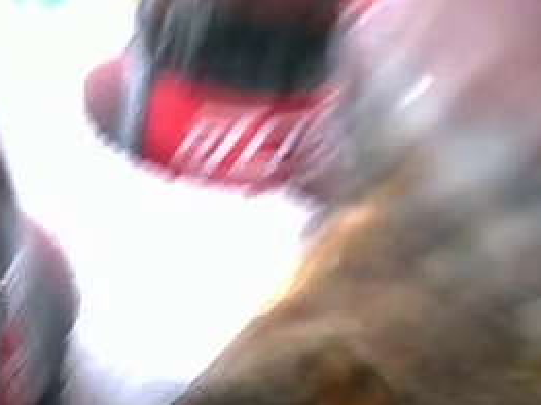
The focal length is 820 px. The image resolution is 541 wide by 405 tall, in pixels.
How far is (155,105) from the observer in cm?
18.7

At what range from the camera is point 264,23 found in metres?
0.181

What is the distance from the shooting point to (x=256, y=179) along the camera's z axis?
19.9 cm

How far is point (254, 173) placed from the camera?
0.649 ft
